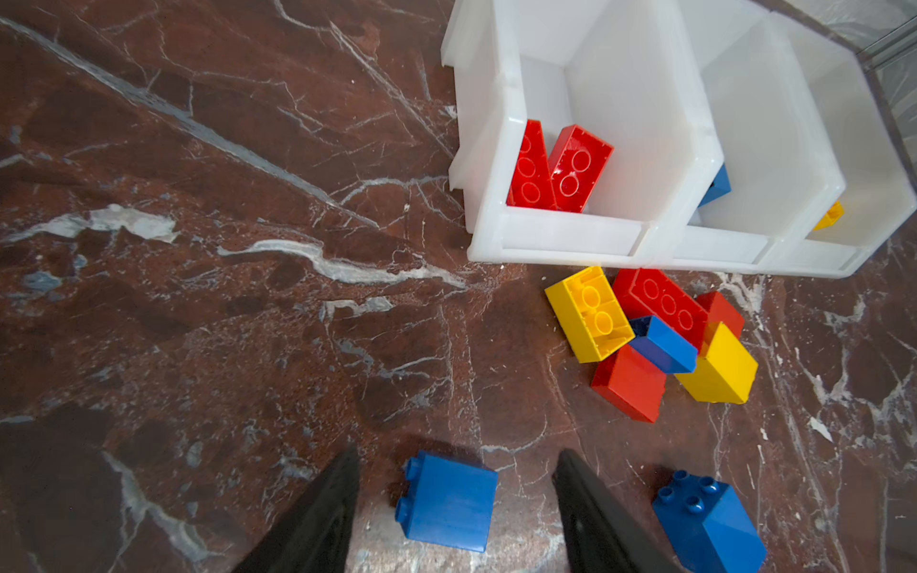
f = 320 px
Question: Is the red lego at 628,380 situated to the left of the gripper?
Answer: Nope.

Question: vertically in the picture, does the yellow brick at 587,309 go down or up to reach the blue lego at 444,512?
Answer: Down.

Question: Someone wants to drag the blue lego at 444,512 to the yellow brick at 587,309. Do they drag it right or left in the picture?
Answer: Right.

